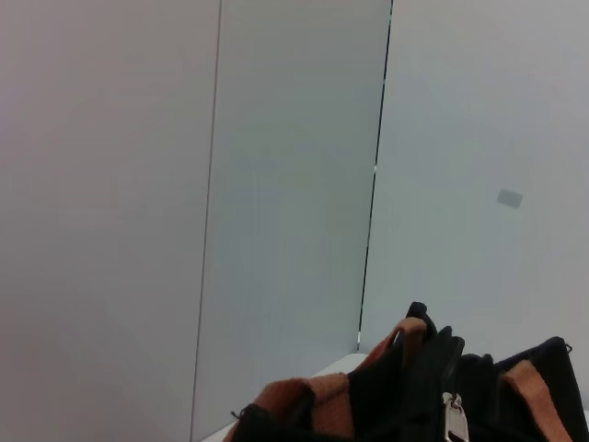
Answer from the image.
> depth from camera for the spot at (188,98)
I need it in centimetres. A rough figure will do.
Depth: 48 centimetres.
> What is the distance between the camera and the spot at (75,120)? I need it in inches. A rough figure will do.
Close to 15 inches.
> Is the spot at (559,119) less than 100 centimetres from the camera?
Yes.
